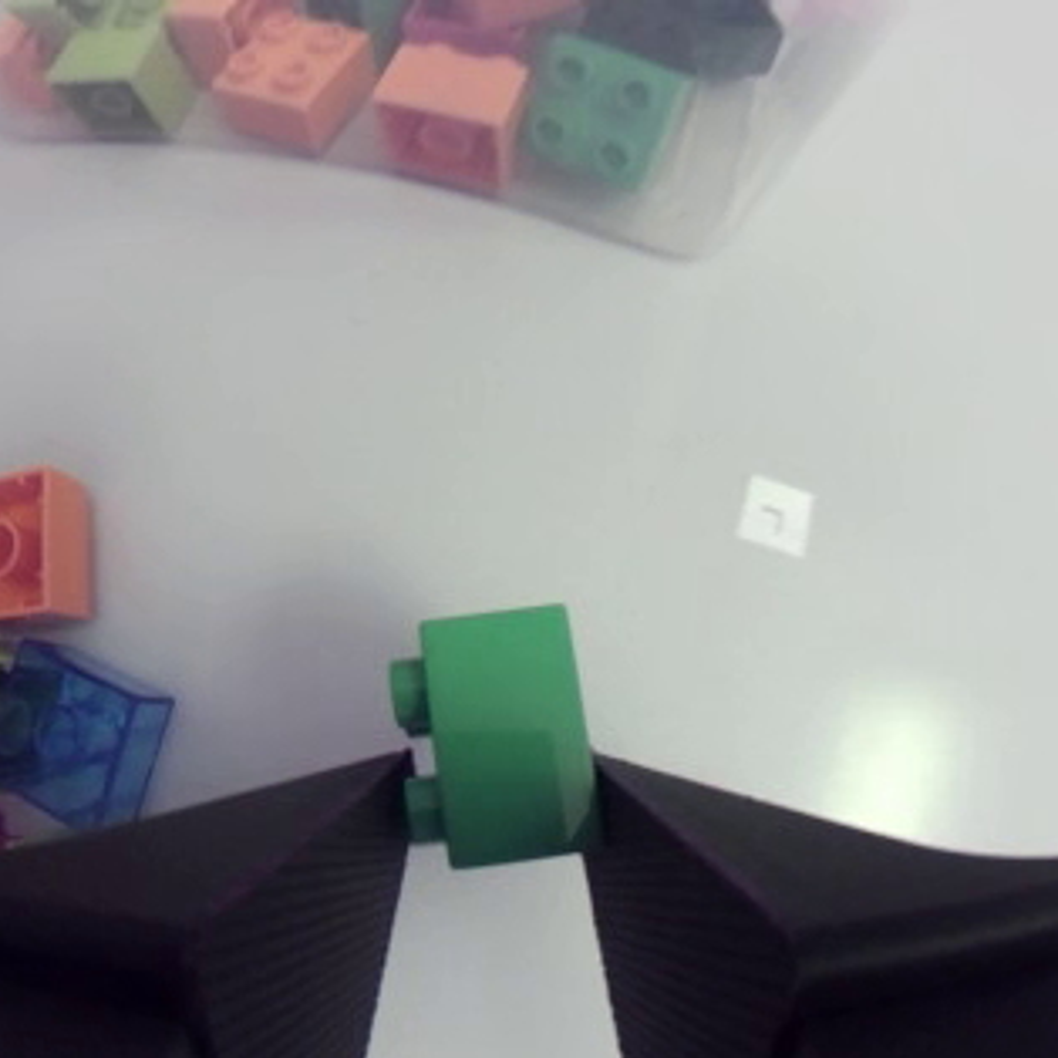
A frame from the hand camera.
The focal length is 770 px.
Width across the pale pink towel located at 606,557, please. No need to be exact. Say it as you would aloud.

not in the image

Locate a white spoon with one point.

not in this picture

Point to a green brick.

507,722

